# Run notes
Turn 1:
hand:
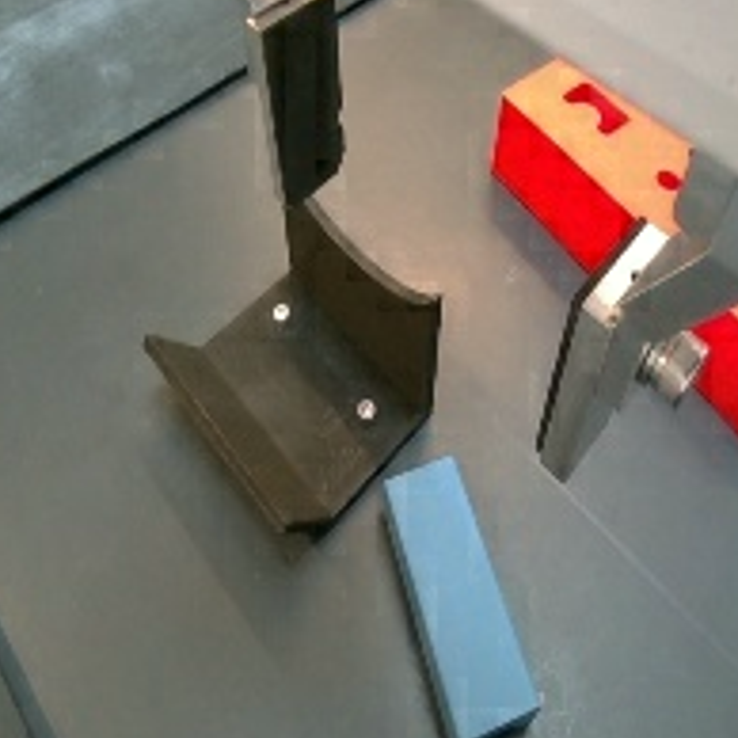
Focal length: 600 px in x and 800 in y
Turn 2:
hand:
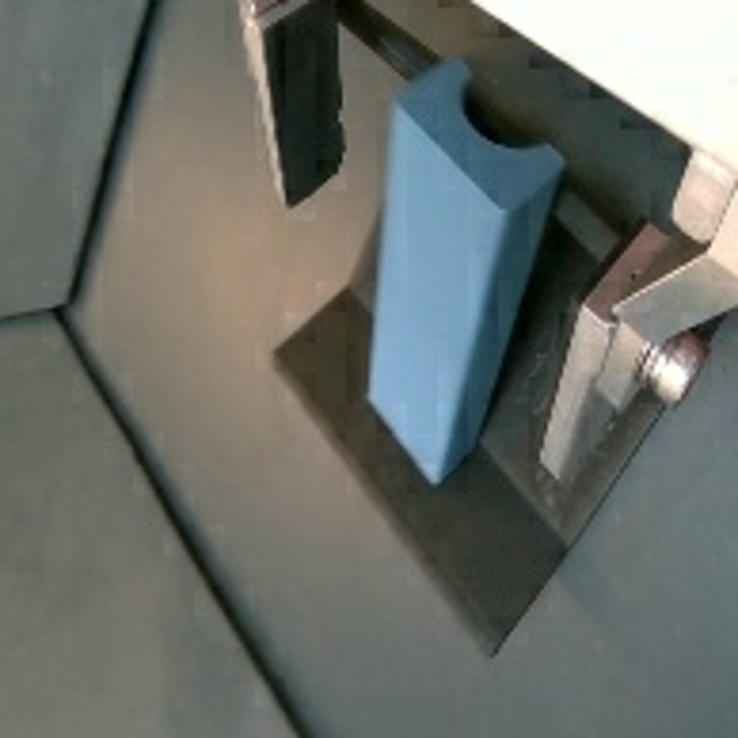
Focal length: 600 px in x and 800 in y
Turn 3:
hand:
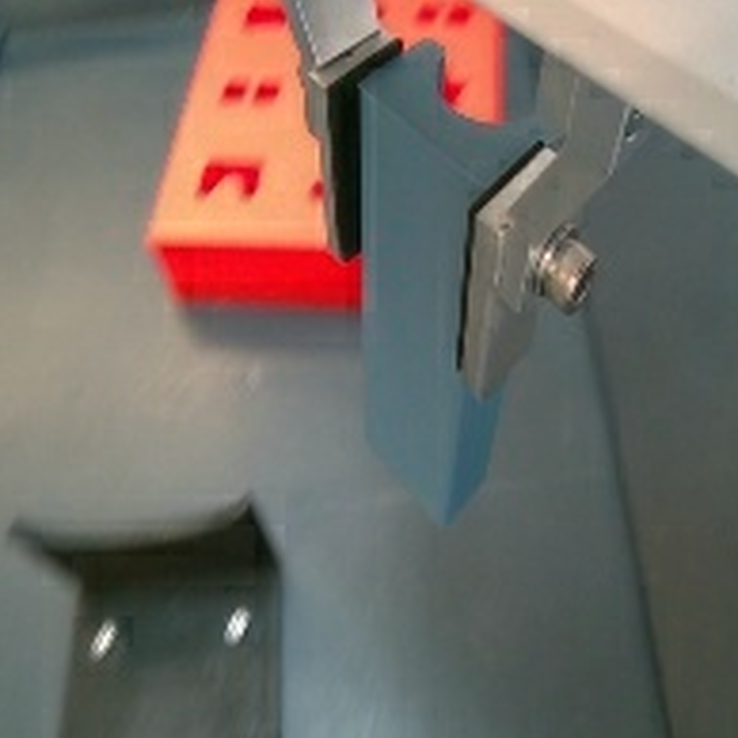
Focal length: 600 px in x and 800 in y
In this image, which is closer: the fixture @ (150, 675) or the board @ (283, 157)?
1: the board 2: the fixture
2
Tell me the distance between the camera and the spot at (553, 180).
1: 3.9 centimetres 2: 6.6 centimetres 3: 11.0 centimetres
3
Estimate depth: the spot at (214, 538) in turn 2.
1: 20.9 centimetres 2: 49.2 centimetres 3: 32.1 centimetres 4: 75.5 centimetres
3
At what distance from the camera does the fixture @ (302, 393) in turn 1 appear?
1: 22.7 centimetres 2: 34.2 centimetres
2
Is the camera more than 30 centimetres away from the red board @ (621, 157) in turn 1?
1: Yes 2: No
1
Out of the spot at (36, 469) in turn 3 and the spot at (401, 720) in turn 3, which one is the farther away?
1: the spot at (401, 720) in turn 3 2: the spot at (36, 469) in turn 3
2
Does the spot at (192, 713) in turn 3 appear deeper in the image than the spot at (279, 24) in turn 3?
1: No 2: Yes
1
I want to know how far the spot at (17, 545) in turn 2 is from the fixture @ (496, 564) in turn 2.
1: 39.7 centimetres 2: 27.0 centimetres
2
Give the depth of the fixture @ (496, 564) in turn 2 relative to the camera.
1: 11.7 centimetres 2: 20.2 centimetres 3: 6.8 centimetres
2
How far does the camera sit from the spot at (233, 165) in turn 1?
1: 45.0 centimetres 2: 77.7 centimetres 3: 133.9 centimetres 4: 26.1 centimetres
1
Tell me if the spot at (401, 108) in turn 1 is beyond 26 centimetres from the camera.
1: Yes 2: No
1
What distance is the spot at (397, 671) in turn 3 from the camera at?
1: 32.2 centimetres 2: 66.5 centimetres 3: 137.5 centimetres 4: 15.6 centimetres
1
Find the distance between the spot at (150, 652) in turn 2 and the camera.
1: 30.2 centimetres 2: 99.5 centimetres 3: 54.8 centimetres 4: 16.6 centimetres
1
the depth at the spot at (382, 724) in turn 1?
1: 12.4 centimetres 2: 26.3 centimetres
2
